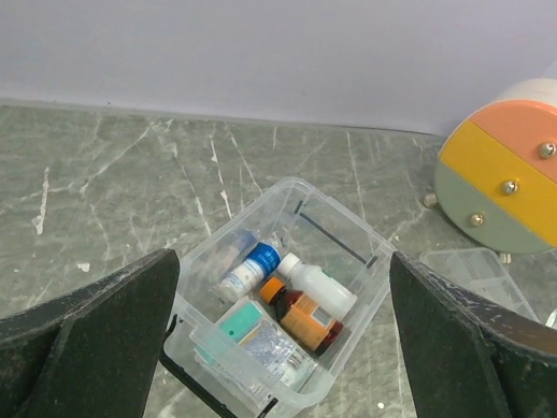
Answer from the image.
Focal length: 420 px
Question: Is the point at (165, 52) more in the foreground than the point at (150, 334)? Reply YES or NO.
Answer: NO.

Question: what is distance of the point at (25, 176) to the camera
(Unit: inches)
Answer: 21 inches.

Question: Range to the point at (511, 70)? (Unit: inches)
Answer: 32 inches.

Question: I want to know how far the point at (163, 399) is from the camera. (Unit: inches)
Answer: 16 inches.

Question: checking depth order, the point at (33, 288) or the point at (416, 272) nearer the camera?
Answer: The point at (416, 272).

